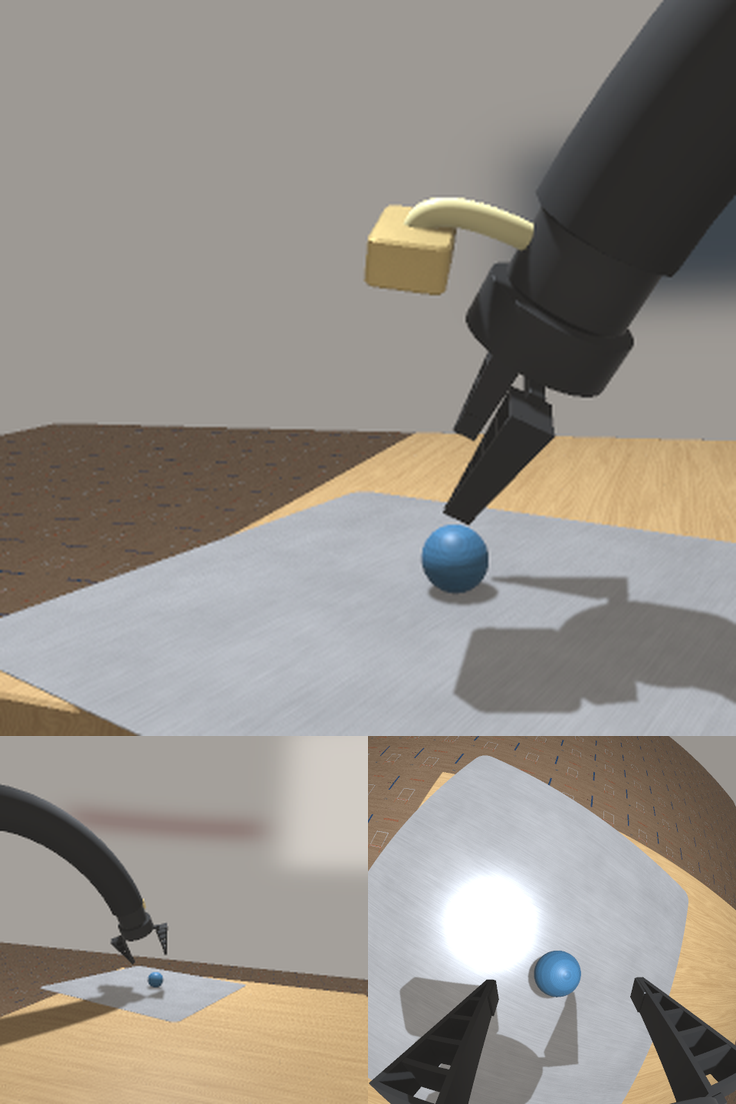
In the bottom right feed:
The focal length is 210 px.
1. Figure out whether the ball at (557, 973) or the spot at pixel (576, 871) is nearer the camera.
ball at (557, 973)
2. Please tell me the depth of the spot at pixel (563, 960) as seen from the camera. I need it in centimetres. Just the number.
16.0
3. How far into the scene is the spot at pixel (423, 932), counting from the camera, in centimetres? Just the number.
15.8
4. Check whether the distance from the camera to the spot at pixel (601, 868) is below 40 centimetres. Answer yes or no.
Yes.
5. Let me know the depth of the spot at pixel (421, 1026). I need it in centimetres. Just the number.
14.1
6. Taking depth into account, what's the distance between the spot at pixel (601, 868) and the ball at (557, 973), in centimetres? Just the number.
13.9
